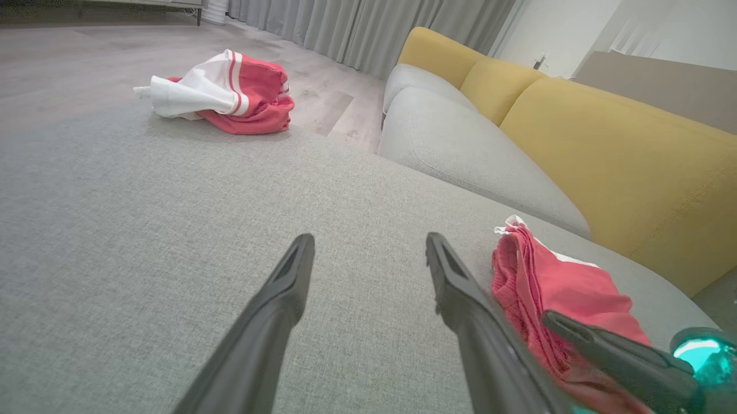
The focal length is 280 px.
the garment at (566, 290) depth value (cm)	25
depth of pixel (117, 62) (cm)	126
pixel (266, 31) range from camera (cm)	330
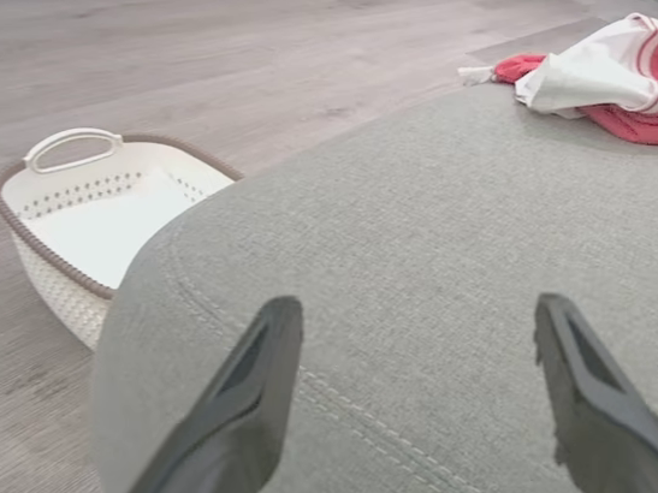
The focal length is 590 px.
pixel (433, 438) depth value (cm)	24
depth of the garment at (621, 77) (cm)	43
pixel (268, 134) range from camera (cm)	120
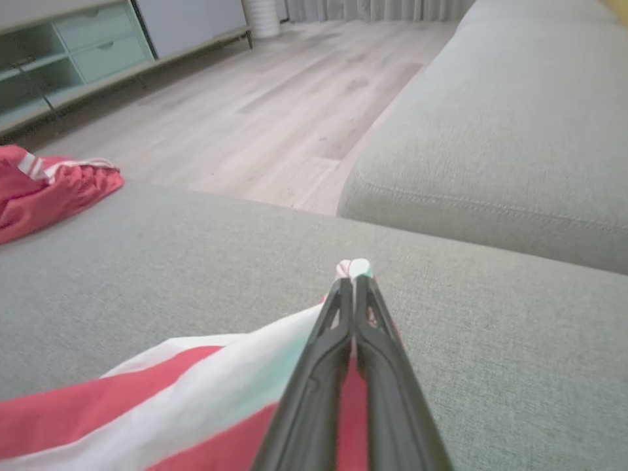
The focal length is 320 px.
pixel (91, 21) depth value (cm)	178
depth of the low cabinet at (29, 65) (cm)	162
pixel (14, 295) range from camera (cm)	30
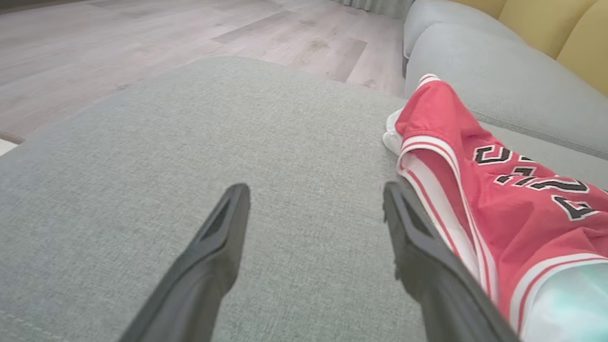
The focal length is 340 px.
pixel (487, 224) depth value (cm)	26
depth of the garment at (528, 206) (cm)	24
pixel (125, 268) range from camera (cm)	21
